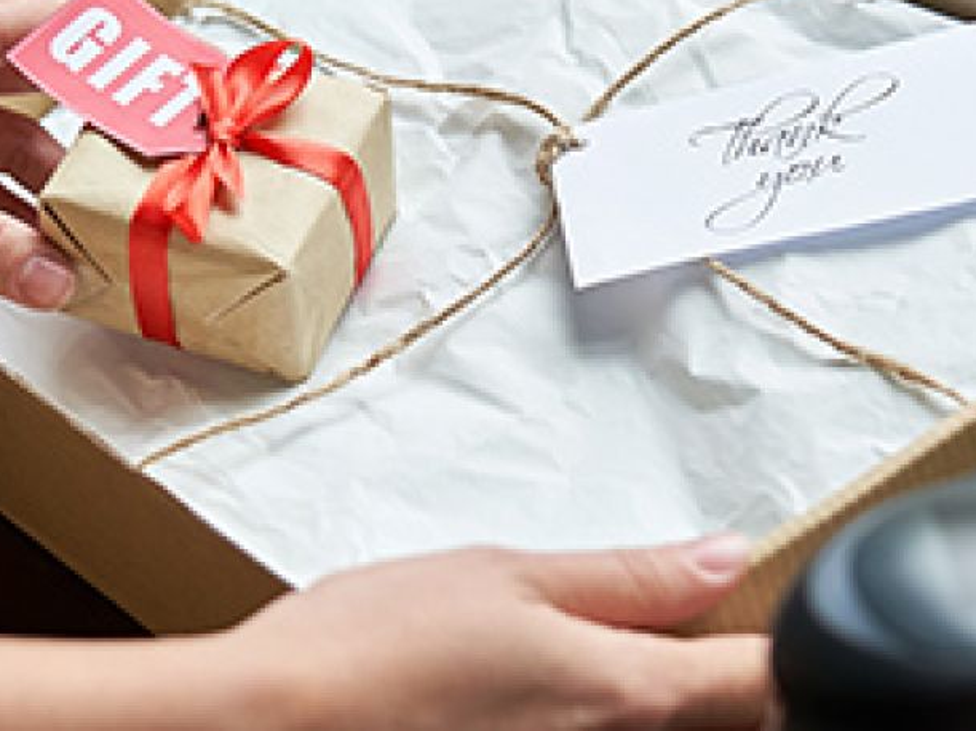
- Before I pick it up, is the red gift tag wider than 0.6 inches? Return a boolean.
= true
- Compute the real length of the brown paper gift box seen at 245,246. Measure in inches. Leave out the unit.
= 3.3
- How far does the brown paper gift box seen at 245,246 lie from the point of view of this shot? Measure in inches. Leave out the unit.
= 25.3
